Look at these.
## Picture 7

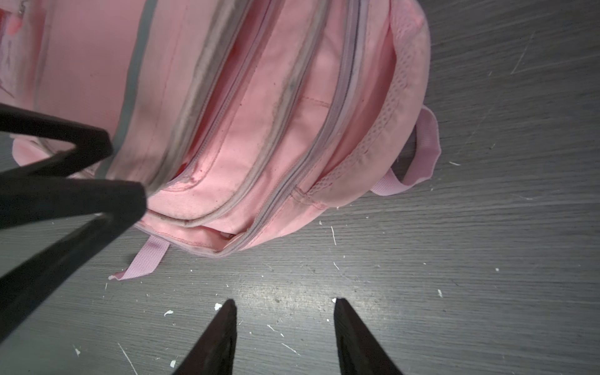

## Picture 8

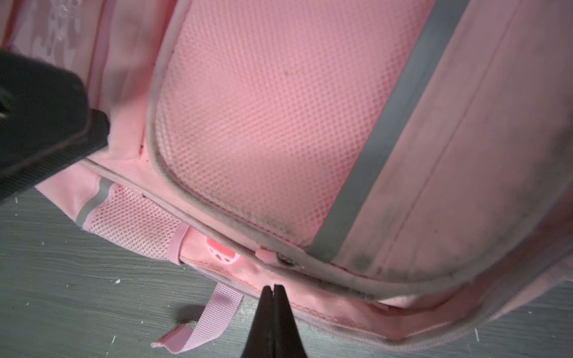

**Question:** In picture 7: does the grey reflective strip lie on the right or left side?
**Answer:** Left.

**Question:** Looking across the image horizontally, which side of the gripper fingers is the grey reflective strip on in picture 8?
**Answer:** Right.

